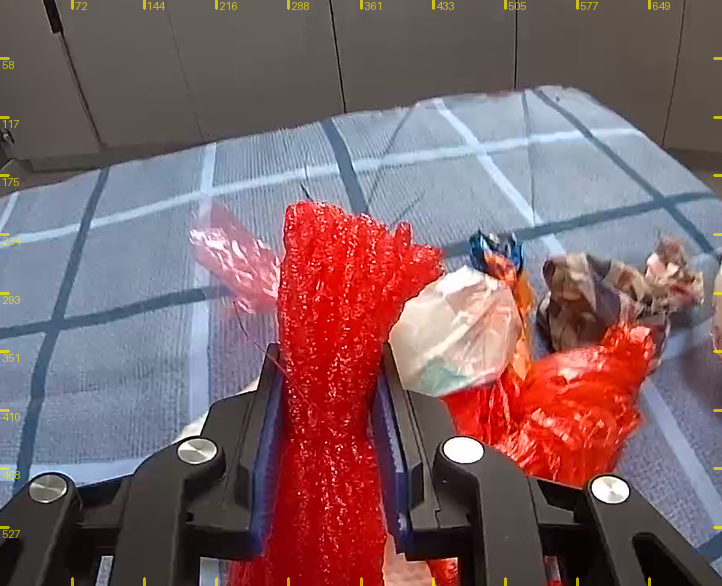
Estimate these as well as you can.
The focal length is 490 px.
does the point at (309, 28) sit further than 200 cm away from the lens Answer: no
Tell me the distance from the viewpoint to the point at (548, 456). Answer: approximately 14.4 cm
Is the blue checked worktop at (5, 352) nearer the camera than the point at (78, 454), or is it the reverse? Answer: the point at (78, 454)
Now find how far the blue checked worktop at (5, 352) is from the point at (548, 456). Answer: approximately 30.4 cm
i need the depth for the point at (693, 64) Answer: approximately 90.2 cm
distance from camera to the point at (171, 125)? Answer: approximately 127.3 cm
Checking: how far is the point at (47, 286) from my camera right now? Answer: approximately 29.4 cm
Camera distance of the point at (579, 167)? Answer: approximately 33.4 cm
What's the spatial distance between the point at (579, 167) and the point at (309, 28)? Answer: approximately 91.5 cm
